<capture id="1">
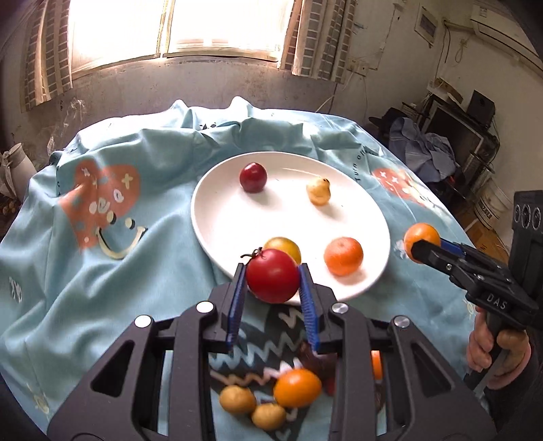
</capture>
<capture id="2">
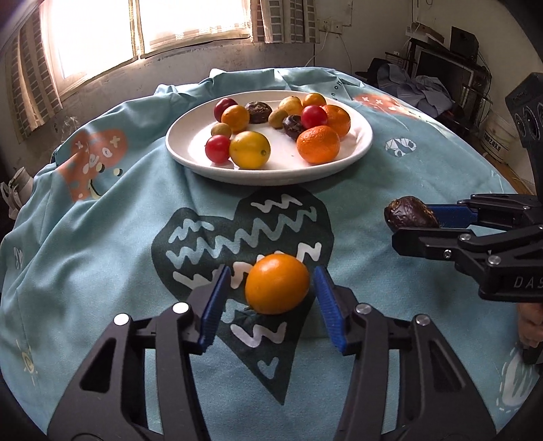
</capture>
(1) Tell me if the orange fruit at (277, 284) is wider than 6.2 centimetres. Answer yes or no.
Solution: No.
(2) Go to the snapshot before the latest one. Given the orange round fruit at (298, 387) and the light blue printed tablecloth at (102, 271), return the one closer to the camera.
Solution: The orange round fruit.
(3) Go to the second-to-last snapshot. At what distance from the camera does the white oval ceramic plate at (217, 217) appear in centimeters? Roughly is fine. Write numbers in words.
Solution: Twenty-five centimetres.
